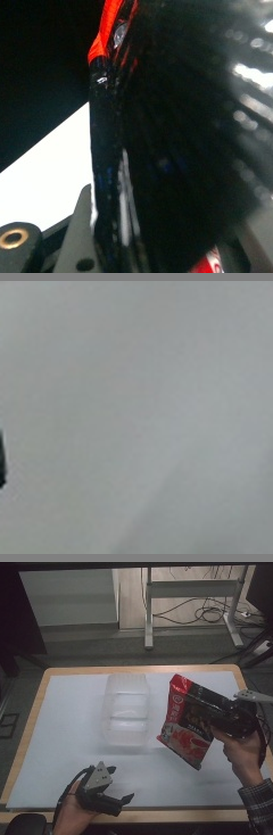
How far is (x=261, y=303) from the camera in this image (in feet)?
0.616

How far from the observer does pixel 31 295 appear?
19.2 cm

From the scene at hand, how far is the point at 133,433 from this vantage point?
16.3 cm

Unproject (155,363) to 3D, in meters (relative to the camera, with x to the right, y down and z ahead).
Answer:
(0.006, -0.016, 0.176)

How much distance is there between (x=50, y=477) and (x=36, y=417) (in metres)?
0.019

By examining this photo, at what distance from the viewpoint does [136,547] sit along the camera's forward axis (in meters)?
0.145

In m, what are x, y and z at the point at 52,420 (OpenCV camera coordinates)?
(-0.023, 0.001, 0.167)

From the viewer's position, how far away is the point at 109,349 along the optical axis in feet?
0.588

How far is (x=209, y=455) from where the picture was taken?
0.520 ft

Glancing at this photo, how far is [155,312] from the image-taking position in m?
0.187

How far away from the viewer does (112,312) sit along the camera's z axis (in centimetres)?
18.7

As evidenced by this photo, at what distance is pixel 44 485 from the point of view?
0.156 metres

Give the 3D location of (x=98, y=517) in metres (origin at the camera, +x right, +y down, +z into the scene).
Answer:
(-0.009, 0.025, 0.150)
